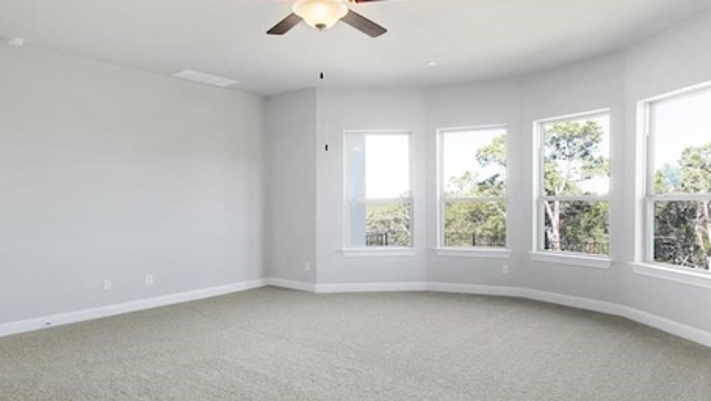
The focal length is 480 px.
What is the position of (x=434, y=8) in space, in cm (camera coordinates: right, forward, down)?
(62, 372, -149)

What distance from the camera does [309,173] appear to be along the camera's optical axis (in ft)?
21.6

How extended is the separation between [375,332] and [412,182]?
2530 millimetres

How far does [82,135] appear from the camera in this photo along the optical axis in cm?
526

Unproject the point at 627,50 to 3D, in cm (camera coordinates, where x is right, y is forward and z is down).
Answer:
(273, 463, -150)

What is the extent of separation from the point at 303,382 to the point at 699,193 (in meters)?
3.63

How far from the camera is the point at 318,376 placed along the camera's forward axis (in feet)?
11.1

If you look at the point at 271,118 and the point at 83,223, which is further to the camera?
the point at 271,118

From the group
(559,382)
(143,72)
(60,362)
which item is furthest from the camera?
(143,72)

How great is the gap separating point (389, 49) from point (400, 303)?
2.82 m

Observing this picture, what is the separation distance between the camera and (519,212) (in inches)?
227

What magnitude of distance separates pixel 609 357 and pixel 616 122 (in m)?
2.47

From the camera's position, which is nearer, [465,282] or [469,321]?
[469,321]

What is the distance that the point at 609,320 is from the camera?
4590mm

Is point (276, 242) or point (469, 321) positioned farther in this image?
point (276, 242)

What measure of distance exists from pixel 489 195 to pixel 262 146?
325 centimetres

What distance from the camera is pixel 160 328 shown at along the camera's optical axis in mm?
4812

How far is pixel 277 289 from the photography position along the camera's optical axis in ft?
22.1

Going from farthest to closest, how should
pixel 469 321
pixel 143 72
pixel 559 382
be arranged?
pixel 143 72, pixel 469 321, pixel 559 382

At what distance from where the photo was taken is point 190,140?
6.20 metres

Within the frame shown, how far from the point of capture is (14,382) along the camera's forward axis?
3442mm

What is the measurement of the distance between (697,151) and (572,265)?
5.91ft

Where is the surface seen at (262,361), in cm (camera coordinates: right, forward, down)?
(-69, 375, 122)
